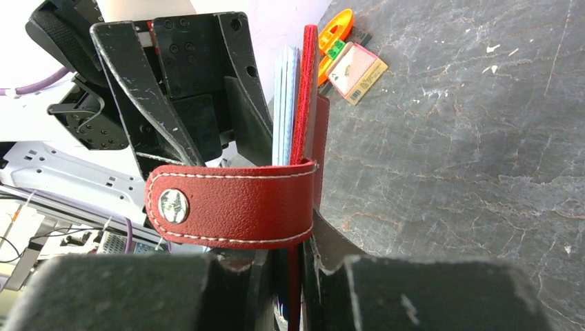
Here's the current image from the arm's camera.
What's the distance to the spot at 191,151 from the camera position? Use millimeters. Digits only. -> 161
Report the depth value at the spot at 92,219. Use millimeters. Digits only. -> 753
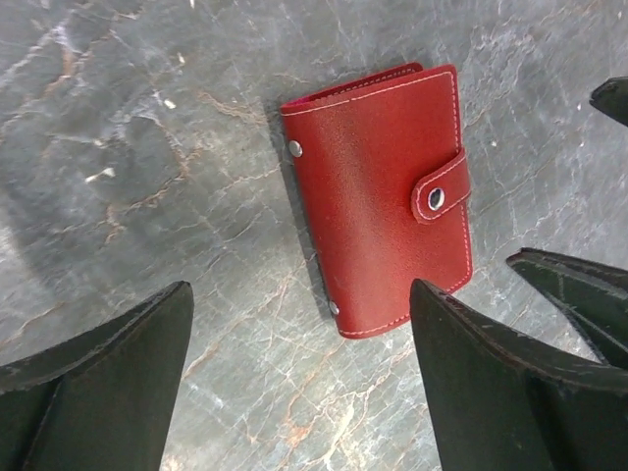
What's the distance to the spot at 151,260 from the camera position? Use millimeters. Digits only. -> 156
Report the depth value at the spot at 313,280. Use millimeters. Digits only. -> 192
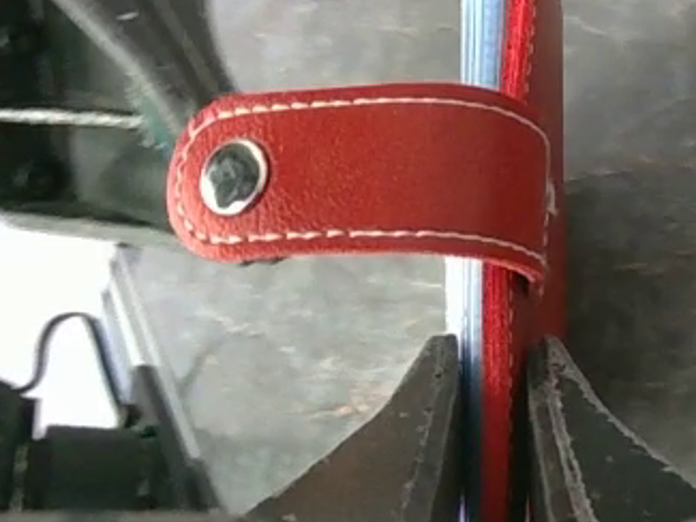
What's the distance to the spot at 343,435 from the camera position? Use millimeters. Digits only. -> 360
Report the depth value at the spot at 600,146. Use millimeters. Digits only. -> 241
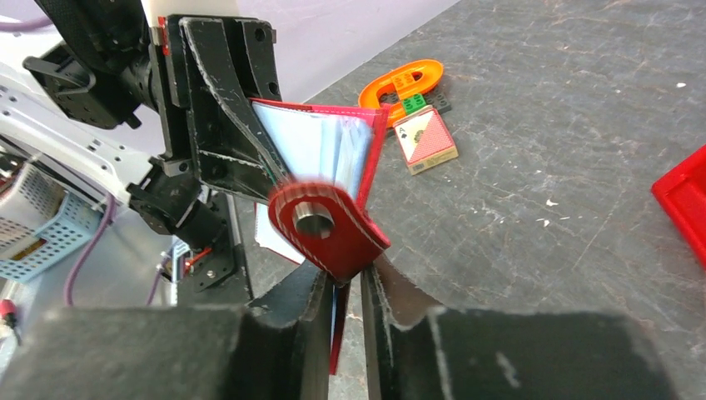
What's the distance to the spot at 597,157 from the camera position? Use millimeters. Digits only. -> 381
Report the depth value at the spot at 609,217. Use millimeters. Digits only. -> 337
